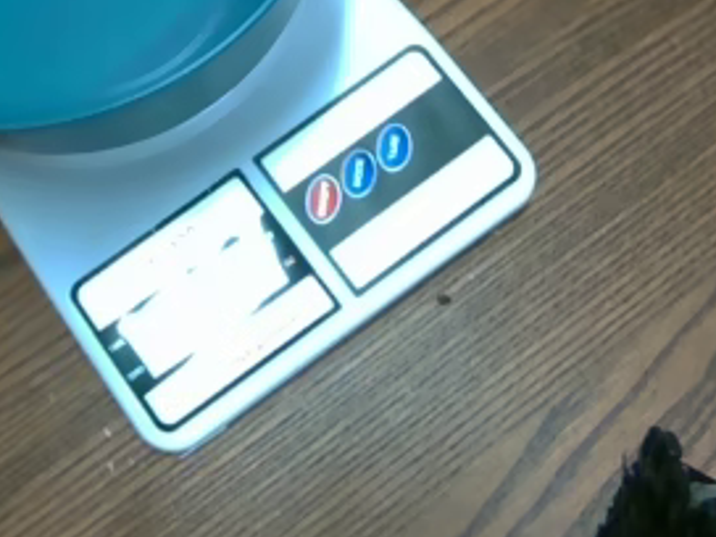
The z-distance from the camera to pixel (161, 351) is 26 centimeters.
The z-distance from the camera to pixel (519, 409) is 28 centimeters.
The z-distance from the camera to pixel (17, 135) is 19 centimeters.
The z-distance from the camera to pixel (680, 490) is 10 centimeters.
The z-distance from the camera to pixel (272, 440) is 28 centimeters.
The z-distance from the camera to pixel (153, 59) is 27 centimeters.
